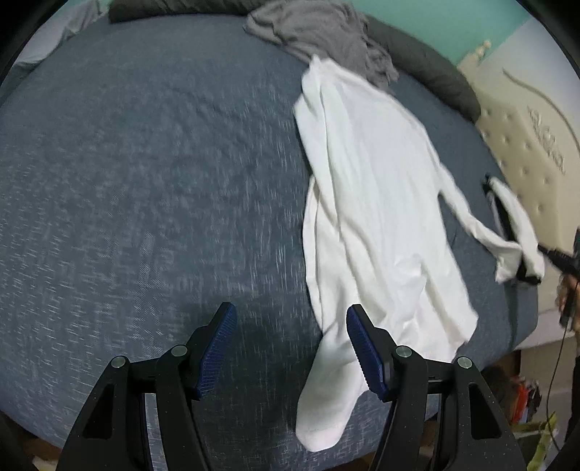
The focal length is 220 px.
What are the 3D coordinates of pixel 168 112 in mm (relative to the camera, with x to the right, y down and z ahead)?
(-170, -185, 230)

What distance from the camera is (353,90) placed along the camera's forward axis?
1.346 ft

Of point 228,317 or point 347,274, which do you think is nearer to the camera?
point 228,317

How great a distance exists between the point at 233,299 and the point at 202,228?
77 mm

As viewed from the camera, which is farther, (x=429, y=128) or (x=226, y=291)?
(x=429, y=128)

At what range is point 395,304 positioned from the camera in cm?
25.1

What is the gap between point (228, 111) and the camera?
0.873ft

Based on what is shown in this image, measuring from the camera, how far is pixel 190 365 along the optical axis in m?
0.068

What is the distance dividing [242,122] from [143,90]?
188 millimetres

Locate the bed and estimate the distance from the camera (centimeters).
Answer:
(145, 162), 20.2 centimeters

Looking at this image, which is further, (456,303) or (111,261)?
(456,303)

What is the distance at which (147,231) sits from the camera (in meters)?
0.185

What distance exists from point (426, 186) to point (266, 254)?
1.173 feet

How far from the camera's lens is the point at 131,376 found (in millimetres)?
56

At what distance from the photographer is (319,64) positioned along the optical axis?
388mm

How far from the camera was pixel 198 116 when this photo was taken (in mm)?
245

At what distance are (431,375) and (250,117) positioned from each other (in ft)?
1.103

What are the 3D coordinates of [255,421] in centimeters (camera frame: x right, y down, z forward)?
(-3.5, 16.8, 16.4)
